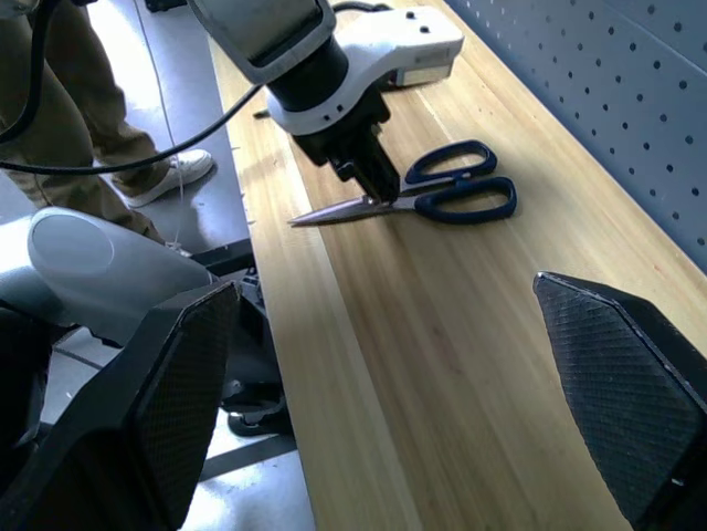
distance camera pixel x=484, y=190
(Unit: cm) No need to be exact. 35 cm.
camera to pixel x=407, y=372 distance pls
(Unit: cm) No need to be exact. 27 cm.
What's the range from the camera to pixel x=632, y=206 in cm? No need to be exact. 32 cm.
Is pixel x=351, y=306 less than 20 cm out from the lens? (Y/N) N.
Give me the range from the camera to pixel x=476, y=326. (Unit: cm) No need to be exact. 28 cm.
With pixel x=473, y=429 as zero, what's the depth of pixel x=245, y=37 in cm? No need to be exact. -4 cm.
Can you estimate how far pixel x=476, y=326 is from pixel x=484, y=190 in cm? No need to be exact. 12 cm.
